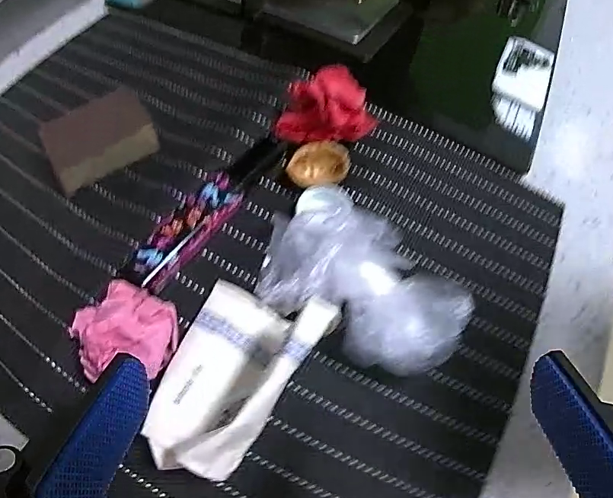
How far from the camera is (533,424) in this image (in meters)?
0.22

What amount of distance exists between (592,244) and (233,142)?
0.26 m

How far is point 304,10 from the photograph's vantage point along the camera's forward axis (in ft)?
1.23

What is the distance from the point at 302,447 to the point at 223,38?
317 millimetres

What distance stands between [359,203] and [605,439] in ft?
0.74

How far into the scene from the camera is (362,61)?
352mm

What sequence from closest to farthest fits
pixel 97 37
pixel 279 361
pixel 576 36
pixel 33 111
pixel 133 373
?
pixel 133 373
pixel 279 361
pixel 33 111
pixel 97 37
pixel 576 36

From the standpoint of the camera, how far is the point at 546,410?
3.78 inches

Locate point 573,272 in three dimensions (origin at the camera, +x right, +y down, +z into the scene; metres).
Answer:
(0.174, 0.017, 0.273)

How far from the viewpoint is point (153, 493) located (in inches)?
7.51

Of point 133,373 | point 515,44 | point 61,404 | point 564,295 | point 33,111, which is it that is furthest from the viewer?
point 515,44

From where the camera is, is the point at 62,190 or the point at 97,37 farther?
the point at 97,37

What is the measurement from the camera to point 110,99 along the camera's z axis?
0.28m

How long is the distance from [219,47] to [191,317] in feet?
0.77

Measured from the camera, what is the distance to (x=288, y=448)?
0.21 metres

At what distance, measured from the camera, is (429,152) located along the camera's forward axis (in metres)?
0.31

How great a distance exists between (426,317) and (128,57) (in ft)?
1.01

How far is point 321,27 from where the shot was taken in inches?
14.31

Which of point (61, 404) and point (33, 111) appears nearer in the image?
point (61, 404)

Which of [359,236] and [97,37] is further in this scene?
[97,37]

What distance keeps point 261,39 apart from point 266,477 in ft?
1.06

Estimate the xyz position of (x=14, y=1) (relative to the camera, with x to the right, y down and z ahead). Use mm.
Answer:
(-268, -217, 318)

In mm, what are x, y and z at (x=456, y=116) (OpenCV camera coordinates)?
(112, -99, 328)
